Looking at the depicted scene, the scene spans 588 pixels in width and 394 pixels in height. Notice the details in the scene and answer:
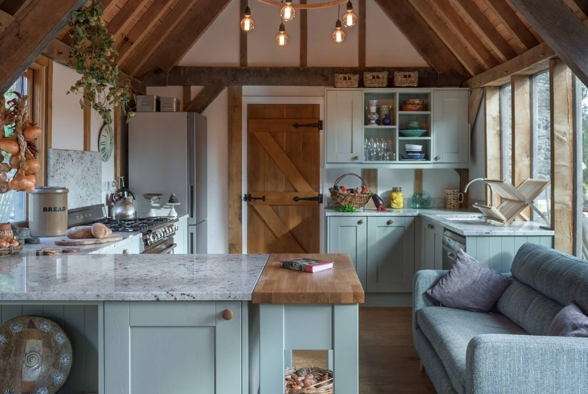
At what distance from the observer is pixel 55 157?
4.31 metres

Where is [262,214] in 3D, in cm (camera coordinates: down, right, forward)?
(20, -37, 640)

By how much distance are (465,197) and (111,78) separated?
451 cm

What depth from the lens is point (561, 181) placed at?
4.12 metres

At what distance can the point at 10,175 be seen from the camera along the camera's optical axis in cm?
390

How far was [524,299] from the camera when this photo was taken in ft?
10.6

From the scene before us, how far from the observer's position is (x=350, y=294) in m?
2.05

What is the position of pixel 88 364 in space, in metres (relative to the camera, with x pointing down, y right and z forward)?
(0.74, -0.90, 2.41)

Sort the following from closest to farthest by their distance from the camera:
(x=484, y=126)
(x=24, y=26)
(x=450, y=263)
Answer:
(x=24, y=26)
(x=450, y=263)
(x=484, y=126)

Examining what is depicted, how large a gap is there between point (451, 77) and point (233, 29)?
2.61m

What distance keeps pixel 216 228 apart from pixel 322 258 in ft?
12.4

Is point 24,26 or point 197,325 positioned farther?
point 24,26

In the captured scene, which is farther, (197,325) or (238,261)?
(238,261)

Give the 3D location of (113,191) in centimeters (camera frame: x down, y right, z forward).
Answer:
(-6, -185, 560)

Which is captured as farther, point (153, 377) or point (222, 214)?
point (222, 214)

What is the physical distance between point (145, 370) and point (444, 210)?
15.1 ft

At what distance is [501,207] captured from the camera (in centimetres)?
477

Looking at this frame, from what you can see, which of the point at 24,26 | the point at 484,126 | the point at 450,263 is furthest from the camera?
the point at 484,126

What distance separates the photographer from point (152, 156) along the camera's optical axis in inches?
228

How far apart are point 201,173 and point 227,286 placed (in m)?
4.14

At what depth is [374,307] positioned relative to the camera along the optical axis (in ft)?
18.7

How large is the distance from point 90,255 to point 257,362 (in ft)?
4.12

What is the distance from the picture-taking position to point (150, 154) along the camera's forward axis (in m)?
5.78
